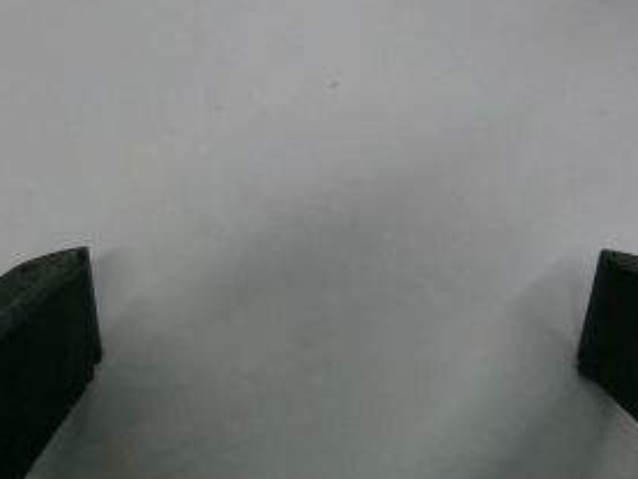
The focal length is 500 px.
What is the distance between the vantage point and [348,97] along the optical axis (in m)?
0.126

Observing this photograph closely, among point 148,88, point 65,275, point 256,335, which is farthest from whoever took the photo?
point 148,88

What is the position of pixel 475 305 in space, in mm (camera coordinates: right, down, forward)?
(32, 13, 104)

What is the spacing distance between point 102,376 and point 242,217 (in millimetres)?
43

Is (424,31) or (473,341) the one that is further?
(424,31)

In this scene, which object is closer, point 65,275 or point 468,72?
point 65,275

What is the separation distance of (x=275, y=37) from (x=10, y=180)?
0.076 meters

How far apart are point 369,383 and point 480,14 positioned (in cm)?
10.6

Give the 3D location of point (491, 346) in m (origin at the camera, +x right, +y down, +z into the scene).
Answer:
(0.034, 0.021, 0.101)

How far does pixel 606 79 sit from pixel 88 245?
0.134m

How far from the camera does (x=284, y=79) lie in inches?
5.05

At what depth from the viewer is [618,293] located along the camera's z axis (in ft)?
0.254

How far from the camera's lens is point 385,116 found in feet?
0.407

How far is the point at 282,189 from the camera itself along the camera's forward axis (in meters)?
0.114

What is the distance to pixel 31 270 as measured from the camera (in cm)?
7.6

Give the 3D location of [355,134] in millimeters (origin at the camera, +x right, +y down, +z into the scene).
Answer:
(9, -25, 122)

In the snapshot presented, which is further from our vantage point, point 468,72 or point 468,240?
point 468,72

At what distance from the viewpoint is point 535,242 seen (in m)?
0.111

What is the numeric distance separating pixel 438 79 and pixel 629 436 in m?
0.089

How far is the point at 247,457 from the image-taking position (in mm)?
91

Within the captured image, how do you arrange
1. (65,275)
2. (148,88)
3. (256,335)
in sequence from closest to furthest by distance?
(65,275)
(256,335)
(148,88)

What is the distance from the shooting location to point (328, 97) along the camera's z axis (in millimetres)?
126

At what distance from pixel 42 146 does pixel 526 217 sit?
0.115 metres
